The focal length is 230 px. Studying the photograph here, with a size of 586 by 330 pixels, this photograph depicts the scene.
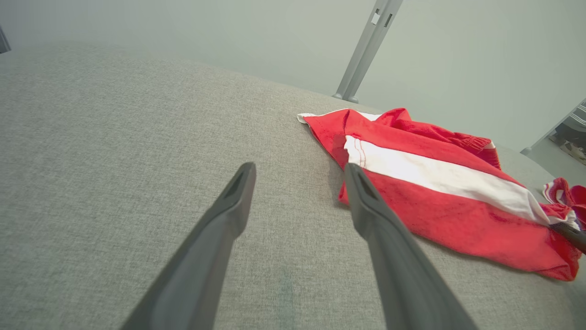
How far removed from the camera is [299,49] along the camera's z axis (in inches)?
22.98

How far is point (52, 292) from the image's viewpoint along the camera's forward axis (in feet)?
0.354

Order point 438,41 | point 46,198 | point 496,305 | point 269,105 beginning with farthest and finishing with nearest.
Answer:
point 438,41
point 269,105
point 496,305
point 46,198

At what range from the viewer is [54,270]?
0.114 meters

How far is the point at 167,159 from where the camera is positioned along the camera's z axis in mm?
186

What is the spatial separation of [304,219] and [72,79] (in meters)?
0.281

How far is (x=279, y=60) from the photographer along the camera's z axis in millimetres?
602

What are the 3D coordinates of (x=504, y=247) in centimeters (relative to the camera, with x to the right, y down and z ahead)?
(19.5, 8.3, 19.8)

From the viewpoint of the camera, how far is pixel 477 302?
0.567ft

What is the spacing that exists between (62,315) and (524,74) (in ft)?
3.656

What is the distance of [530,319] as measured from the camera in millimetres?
175

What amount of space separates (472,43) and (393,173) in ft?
2.248

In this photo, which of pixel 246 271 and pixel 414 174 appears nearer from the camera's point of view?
pixel 246 271

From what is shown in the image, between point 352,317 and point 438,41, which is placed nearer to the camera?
point 352,317

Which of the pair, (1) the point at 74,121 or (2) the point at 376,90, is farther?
(2) the point at 376,90

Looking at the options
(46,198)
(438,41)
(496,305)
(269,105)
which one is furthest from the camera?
(438,41)

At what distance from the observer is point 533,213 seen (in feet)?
0.672

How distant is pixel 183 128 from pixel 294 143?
114 mm

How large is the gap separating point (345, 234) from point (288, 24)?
53.0 cm

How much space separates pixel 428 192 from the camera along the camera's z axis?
192mm

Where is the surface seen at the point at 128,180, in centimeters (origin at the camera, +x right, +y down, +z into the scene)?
(-12.3, 1.7, 16.2)

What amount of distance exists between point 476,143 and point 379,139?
0.132m

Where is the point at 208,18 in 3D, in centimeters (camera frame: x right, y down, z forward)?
(-20.0, -32.9, 51.6)
